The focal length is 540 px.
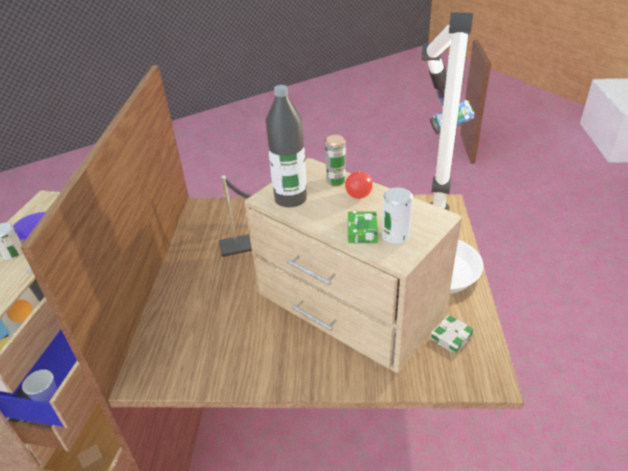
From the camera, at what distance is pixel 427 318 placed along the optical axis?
142.1 centimetres

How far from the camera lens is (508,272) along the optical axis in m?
2.81

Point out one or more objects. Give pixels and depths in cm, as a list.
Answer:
- bottle [286, 150]: 129.5 cm
- can [335, 160]: 141.0 cm
- box [363, 227]: 127.7 cm

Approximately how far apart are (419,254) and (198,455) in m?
1.38

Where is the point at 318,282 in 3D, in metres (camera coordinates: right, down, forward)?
(0.011, 0.122, 1.392)

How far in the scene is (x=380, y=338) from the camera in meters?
1.34

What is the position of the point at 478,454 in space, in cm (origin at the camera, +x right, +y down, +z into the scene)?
(62.9, 83.6, 204.9)

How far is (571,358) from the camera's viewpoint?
2.37 m

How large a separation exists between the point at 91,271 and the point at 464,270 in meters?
1.08

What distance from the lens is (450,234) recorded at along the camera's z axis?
4.316 ft

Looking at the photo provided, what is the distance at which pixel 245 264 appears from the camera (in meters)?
1.76

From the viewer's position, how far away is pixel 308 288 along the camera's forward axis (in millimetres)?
1434

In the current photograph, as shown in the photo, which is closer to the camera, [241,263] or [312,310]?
[312,310]

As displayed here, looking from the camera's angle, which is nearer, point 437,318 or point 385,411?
point 437,318

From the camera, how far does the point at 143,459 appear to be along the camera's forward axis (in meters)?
1.61

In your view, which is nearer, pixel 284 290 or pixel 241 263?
pixel 284 290

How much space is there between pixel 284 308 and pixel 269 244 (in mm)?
247

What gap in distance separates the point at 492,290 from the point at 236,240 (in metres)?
1.50
